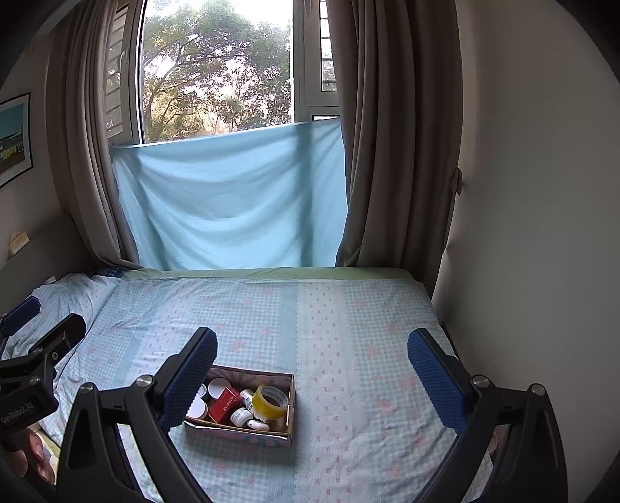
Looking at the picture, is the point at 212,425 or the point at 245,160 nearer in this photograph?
the point at 212,425

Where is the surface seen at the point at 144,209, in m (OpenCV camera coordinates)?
(-0.941, -0.306, 1.082)

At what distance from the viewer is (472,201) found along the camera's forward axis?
73.3 centimetres

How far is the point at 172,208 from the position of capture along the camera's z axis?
108.4cm

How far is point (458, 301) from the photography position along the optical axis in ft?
2.80

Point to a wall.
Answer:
(542,231)

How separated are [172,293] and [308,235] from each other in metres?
0.72

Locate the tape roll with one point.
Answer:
(270, 401)

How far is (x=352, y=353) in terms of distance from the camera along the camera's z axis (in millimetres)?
687

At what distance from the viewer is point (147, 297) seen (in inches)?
34.81

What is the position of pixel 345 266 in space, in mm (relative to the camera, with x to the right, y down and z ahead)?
(162, 10, 1088)

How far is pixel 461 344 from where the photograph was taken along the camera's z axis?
0.80 m

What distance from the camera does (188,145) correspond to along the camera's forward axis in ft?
3.02

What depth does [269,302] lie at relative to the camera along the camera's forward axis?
2.888ft

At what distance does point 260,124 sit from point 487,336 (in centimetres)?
126.9

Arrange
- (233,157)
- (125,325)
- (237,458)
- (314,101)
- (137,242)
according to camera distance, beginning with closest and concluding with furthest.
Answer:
(237,458), (125,325), (314,101), (233,157), (137,242)

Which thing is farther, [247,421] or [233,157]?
[233,157]

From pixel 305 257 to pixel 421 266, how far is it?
0.60 meters

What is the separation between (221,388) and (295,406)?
0.20m
